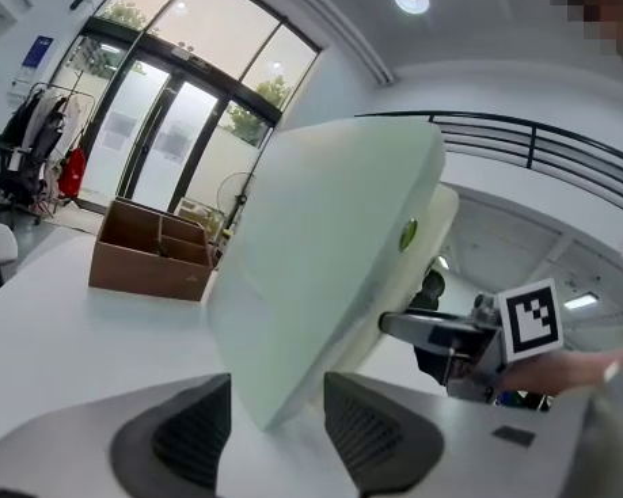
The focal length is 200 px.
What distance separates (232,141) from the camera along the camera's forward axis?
2980 mm

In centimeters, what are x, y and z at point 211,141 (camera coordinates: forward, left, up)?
(276.3, 148.3, 170.4)

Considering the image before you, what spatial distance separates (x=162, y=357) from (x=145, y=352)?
0.020m

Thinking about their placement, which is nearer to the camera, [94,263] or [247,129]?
[94,263]

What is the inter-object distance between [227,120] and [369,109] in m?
2.845

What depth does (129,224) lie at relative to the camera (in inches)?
11.16

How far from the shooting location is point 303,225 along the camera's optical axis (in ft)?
0.690

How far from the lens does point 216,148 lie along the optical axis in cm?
284.8

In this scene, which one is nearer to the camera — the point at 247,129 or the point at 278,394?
the point at 278,394

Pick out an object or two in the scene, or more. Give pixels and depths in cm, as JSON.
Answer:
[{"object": "pale green box", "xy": [319, 257], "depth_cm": 18.4}]

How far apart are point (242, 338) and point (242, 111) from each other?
3.698 meters

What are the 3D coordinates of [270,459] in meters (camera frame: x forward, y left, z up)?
(0.130, 0.031, -0.196)

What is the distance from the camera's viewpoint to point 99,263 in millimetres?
192

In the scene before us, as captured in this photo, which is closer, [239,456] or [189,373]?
[239,456]

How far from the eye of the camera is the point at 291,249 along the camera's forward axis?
21.1cm

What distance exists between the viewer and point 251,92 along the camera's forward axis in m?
2.811

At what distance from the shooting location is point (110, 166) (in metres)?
1.937

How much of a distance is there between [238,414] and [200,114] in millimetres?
3579
